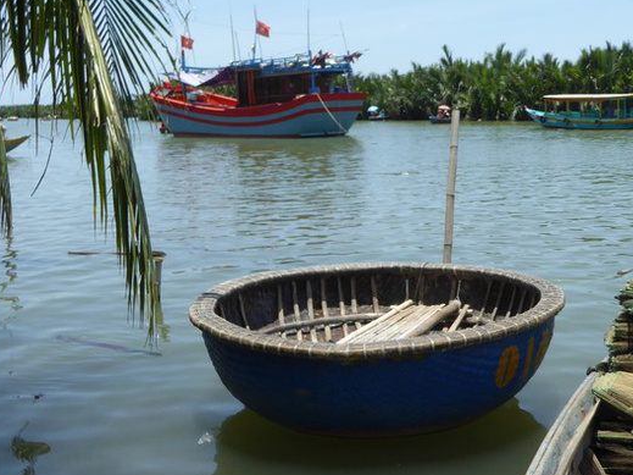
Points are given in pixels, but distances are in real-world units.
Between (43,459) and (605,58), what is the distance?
170 ft

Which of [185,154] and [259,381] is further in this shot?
[185,154]

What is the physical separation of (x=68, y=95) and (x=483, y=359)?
111 inches

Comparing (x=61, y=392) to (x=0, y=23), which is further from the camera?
(x=61, y=392)

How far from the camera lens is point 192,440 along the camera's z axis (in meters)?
6.36

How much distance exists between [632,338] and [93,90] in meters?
3.46

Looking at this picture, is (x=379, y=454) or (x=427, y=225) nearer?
(x=379, y=454)

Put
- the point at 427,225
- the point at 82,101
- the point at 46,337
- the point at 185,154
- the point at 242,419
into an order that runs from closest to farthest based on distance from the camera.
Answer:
the point at 82,101 < the point at 242,419 < the point at 46,337 < the point at 427,225 < the point at 185,154

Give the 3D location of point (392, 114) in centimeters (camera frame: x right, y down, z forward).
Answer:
(567, -922, 6804)

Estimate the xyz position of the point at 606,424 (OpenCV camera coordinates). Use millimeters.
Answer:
(1583, 1018, 4907)

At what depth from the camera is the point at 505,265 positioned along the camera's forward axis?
1196cm

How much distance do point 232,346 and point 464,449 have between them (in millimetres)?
1654

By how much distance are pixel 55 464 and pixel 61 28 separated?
3.12m

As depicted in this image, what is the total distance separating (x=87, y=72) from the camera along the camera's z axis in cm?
419

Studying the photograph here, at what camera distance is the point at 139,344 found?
8688 millimetres

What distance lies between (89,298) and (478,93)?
50.6m

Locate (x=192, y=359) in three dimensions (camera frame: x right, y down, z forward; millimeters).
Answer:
(-1090, 1073, 8131)

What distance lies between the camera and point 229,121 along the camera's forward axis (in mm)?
46518

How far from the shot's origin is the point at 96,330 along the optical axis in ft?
30.8

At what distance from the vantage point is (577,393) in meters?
4.94

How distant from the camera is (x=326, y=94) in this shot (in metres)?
44.6

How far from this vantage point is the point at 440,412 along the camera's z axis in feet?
18.3

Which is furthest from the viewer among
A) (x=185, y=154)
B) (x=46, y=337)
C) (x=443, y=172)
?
(x=185, y=154)
